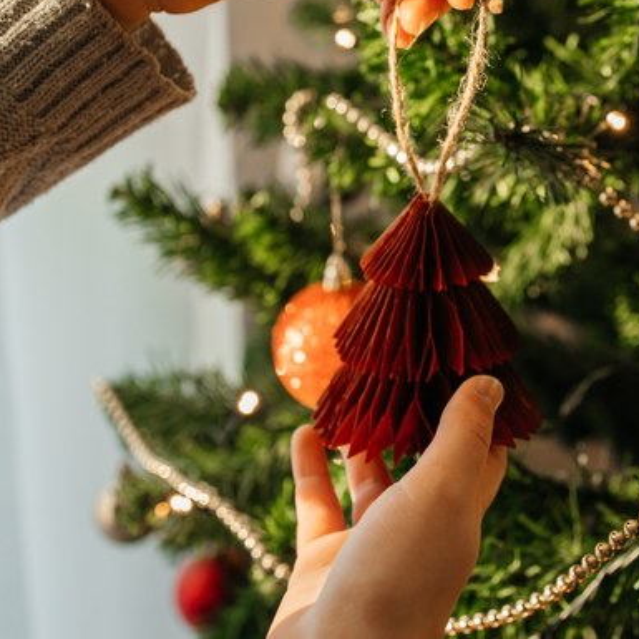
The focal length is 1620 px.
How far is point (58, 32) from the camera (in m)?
0.596
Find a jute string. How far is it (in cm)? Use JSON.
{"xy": [457, 103], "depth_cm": 59.3}
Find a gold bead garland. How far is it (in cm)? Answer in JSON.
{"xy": [191, 488], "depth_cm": 74.6}
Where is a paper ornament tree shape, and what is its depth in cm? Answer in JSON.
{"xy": [420, 341], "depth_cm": 55.4}
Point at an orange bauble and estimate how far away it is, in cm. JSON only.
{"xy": [311, 339], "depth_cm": 65.3}
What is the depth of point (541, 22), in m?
0.768
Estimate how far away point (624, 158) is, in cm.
66.4
